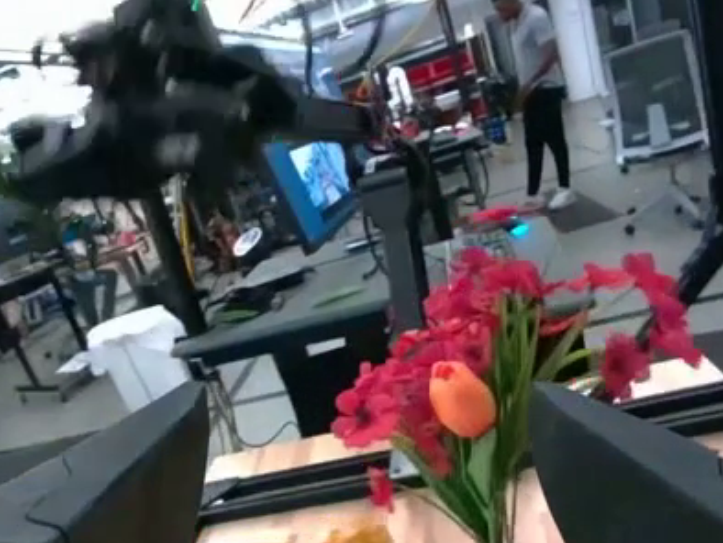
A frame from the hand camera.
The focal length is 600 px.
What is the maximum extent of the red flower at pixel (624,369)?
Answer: 34 mm.
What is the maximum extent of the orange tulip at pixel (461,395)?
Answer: 46 mm.
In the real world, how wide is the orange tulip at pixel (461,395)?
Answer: 32 mm.
